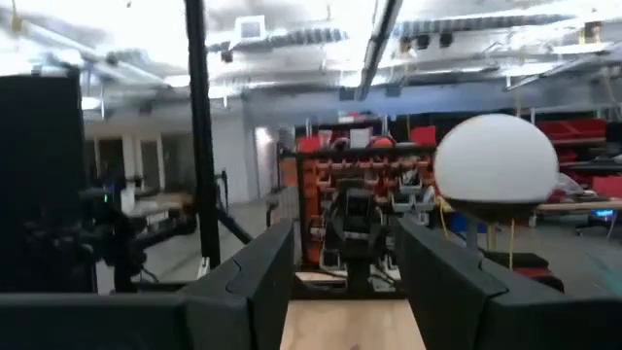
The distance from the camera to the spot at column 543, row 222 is 14.3 feet.
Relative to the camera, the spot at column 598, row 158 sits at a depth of 12.9 feet.
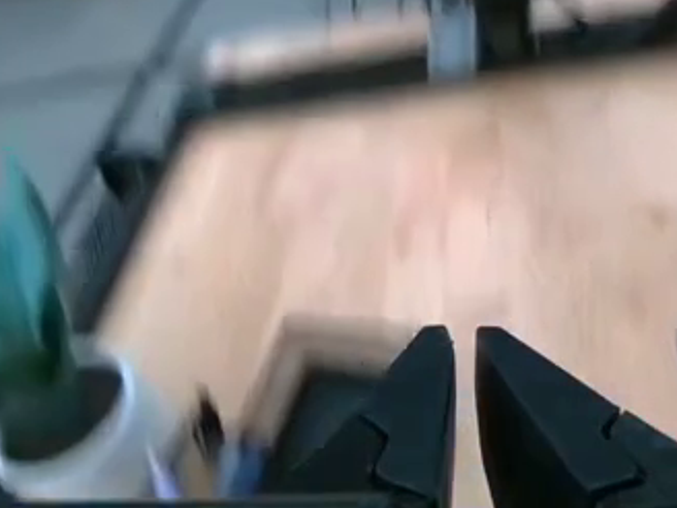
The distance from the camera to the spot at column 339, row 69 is 2.4 feet.
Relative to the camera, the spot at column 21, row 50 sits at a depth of 10.9 feet.
